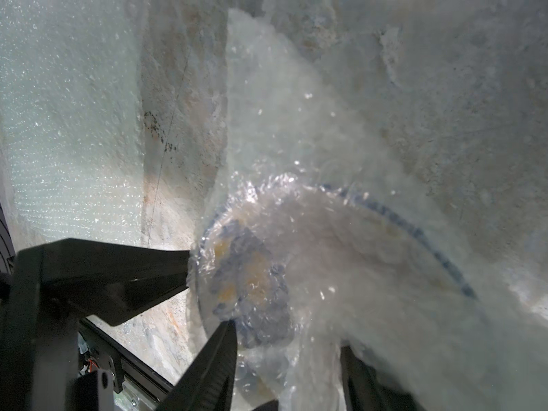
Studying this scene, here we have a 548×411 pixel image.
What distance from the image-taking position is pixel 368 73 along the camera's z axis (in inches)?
4.43

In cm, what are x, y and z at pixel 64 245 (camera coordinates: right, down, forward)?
(-9.4, 1.7, 10.7)

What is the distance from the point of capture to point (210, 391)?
69 mm

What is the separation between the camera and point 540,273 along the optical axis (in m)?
0.099

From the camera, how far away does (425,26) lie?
3.87 inches

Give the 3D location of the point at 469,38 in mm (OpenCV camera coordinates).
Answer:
(81, -65, 93)

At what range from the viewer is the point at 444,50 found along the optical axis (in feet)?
0.318

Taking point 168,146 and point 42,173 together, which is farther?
point 42,173

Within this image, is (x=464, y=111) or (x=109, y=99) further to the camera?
(x=109, y=99)

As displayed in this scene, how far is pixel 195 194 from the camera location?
0.189 m

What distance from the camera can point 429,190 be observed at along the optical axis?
0.111 metres

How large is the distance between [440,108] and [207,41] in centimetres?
14.1

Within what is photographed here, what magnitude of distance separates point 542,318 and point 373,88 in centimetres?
12.7

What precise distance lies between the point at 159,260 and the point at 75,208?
25.4cm

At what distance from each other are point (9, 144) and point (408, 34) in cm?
52.9

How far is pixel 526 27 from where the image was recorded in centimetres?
8.4
